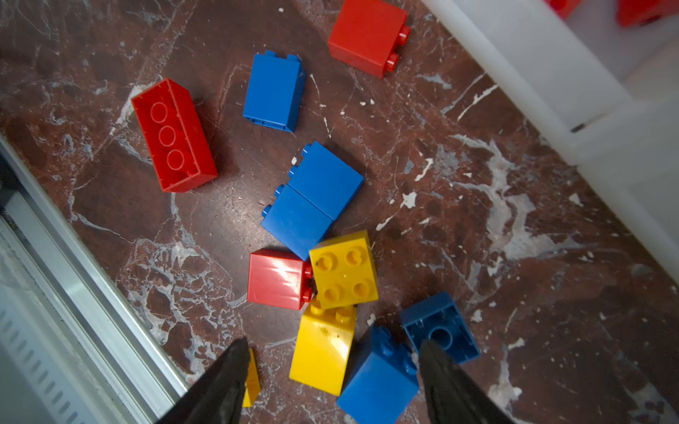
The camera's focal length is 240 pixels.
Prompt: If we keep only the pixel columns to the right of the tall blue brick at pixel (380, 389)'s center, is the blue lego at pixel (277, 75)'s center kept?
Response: no

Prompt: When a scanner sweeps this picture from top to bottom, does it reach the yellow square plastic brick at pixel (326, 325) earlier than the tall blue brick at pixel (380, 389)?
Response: yes

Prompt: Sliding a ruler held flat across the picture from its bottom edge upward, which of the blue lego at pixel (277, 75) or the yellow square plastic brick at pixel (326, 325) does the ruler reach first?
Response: the yellow square plastic brick

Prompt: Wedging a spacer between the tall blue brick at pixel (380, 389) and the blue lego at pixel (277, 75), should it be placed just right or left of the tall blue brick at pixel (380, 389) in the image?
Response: left

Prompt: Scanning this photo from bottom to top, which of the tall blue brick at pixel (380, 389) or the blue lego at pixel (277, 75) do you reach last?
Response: the blue lego

